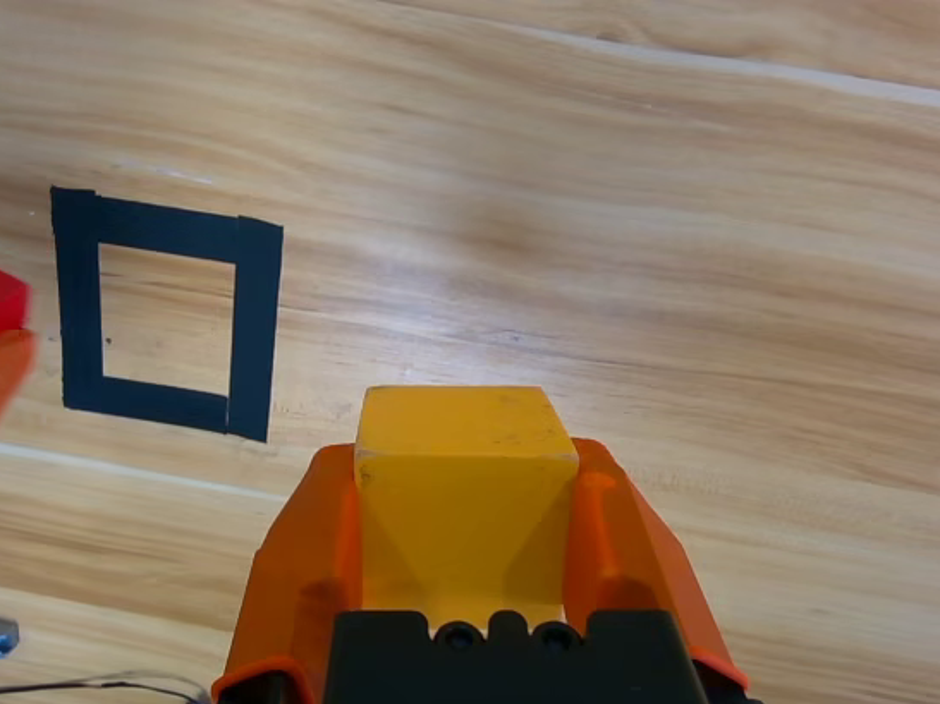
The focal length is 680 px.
### For a two-finger grasp, how wide is the square? In cm, please.
10.2 centimetres

### Which is nearer to us in this shot, the yellow cube or the square?
the yellow cube

